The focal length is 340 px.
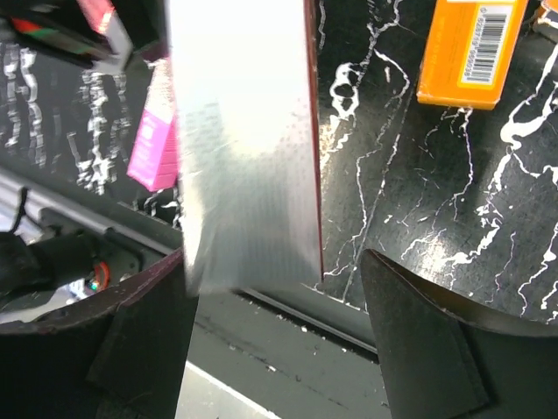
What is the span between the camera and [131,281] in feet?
0.342

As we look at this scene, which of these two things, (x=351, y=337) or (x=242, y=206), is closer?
(x=242, y=206)

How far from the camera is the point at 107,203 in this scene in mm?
444

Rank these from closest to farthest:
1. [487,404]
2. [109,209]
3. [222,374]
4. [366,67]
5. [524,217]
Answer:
[487,404]
[524,217]
[366,67]
[222,374]
[109,209]

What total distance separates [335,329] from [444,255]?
128mm

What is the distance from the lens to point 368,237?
29.6 centimetres

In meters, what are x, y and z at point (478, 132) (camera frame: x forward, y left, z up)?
(0.245, -0.144, 0.055)

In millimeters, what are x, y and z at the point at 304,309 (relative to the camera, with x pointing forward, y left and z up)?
(344, -26, -101)

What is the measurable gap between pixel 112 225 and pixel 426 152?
1.260 ft

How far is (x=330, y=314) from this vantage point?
33.1cm

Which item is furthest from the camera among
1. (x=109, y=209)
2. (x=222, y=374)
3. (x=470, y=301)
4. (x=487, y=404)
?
(x=109, y=209)

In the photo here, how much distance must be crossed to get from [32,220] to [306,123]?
549 millimetres

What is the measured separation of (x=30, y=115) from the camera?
0.476m

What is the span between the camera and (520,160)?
237mm

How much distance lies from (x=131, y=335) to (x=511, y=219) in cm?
26.3

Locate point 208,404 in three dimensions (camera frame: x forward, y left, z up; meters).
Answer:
(0.422, 0.088, -0.243)

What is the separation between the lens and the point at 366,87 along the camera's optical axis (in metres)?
0.274

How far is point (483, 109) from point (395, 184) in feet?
0.266

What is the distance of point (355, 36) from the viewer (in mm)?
270

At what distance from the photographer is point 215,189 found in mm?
99

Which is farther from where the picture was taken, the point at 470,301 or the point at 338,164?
the point at 338,164

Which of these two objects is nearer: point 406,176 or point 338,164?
point 406,176
